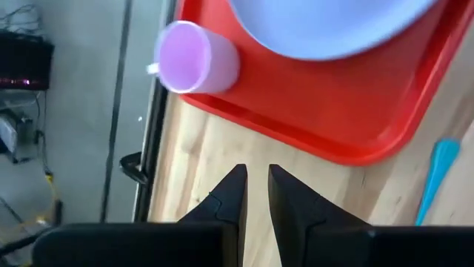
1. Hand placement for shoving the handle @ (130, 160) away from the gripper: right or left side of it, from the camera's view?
right
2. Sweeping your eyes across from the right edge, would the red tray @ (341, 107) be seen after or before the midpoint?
before
